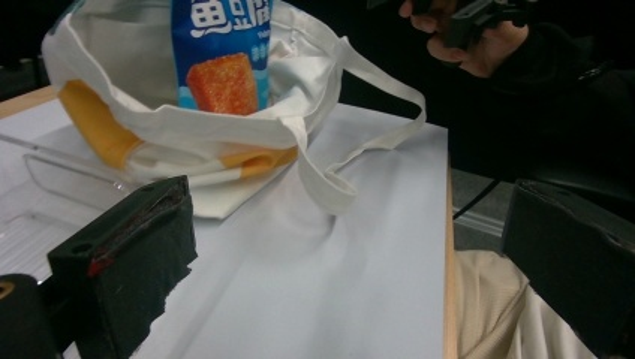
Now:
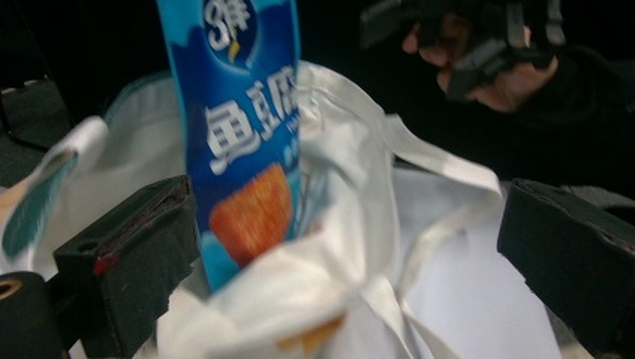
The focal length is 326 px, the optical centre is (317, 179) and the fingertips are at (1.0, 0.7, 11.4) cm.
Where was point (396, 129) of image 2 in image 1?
[343, 47]
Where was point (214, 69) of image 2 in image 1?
out of view
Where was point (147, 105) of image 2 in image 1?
out of view
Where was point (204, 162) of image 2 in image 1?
[185, 27]
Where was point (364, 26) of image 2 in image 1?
out of view
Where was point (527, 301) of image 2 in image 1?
[438, 191]
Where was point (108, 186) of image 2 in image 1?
[119, 35]
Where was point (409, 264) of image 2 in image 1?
[348, 157]
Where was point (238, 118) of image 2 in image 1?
[216, 6]
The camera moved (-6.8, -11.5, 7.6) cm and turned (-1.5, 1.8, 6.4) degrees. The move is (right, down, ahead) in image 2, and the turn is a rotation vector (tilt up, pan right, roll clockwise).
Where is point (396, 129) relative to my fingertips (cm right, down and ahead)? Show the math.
Same point in image 1: (343, 47)
Lens distortion: small
Without the rotation = (343, 47) rotated by (1.5, -1.8, -6.4) degrees = (317, 36)
Disparity in y = 36 − 129 = -93 px
Pixels from centre = 36 − 179 = -143 px
Depth = (focal length × move down − pixels from centre × move ahead) / disparity = (326 × (-11.5) − (-143) × 7.6) / (-93) = (-3749 − (-1086.8)) / (-93) = -2662.2 / (-93) = 28.6 cm
Right of the camera = (x − centre x) × depth / focal length = (396 − 317) × 28.6 / 326 = 6.9 cm
Down from the camera = (y − centre y) × depth / focal length = (129 − 179) × 28.6 / 326 = -4.4 cm
From the fingertips = (right, down, depth) − fingertips = (6.9, -4.4, 28.6) − (1.0, 0.7, 11.4) = (5.9, -5.1, 17.2) cm
Is that point where the fingertips would close? no
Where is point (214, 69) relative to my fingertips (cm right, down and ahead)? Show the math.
Same point in image 1: out of view, so can't triangulate
Depth by eye ≈ 18.1 cm
Right of the camera = (x − centre x) × depth / focal length = (214 − 317) × 18.1 / 326 = -5.7 cm
Down from the camera = (y − centre y) × depth / focal length = (69 − 179) × 18.1 / 326 = -6.1 cm
From the fingertips = (right, down, depth) − fingertips = (-5.7, -6.1, 18.1) − (1.0, 0.7, 11.4) = (-6.7, -6.8, 6.7) cm
Is that point where the fingertips would close? no
